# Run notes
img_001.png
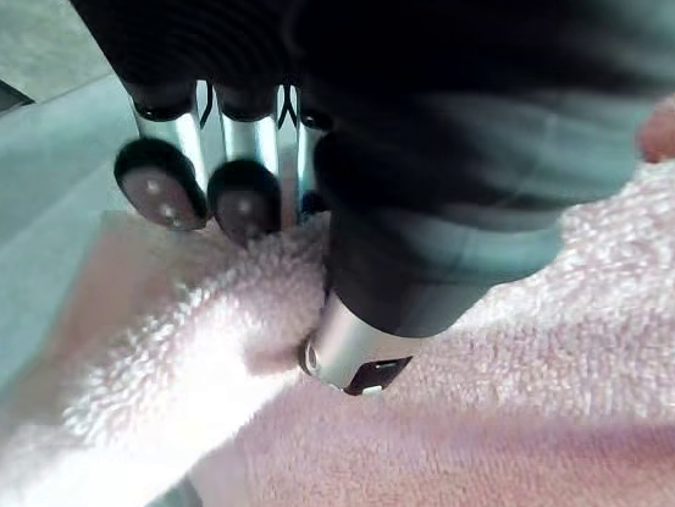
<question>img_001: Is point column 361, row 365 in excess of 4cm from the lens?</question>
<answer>yes</answer>
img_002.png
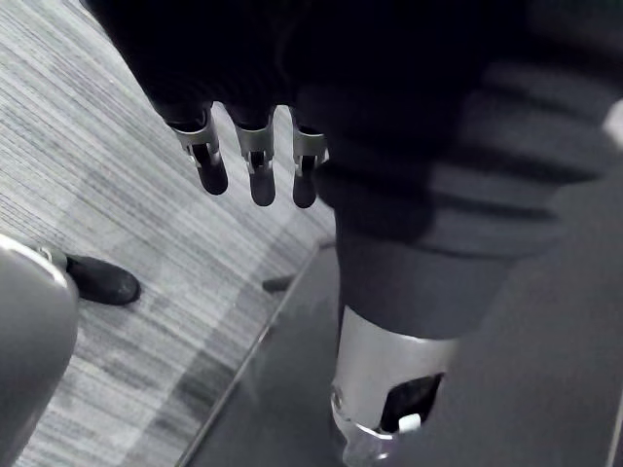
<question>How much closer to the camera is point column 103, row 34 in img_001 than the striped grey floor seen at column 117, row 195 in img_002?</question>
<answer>44.0cm</answer>
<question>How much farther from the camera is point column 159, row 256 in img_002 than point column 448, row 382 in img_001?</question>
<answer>41.4cm</answer>
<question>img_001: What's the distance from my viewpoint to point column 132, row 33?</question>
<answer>around 6.7cm</answer>
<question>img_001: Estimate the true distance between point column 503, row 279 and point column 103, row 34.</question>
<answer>around 8.9cm</answer>
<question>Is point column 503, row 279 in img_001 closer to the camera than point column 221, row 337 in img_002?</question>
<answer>yes</answer>
